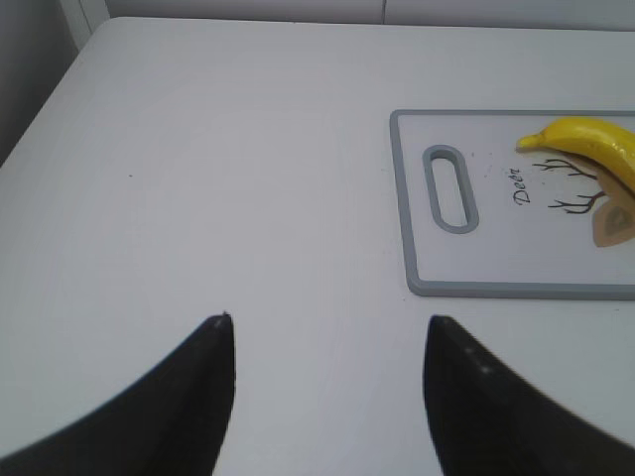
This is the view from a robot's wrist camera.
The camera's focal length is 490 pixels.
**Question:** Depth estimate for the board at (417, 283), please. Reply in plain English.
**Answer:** 38.4 cm.

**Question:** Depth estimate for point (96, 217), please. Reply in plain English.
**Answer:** 43.8 cm.

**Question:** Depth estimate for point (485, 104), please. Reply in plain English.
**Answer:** 53.5 cm.

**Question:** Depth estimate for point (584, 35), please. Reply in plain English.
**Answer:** 62.2 cm.

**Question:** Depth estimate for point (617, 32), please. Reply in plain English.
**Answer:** 62.9 cm.

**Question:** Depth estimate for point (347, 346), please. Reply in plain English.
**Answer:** 35.7 cm.

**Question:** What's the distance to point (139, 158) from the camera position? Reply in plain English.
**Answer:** Somewhere near 48.8 cm.

